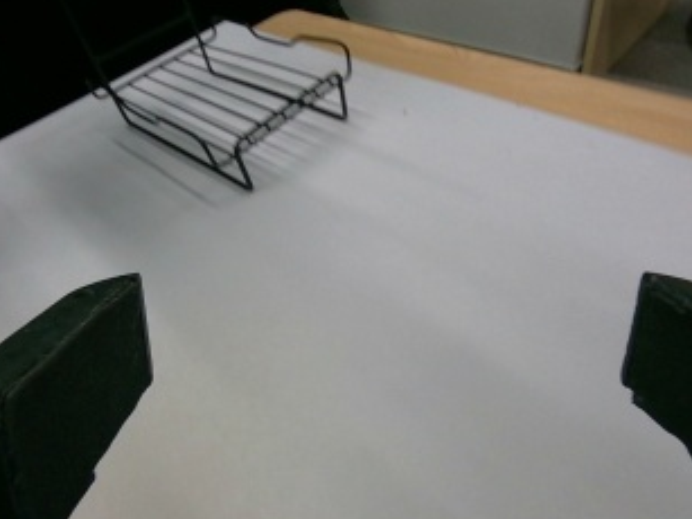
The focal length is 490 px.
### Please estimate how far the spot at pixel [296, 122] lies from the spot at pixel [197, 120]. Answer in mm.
Roughly 103 mm.

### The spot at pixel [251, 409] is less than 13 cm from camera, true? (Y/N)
N

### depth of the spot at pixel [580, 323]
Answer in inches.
About 9.8 in from the camera.

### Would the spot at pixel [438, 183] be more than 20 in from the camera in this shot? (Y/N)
N

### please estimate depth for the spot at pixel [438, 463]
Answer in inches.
Looks like 8.5 in.

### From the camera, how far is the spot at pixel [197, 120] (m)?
Around 0.456 m.

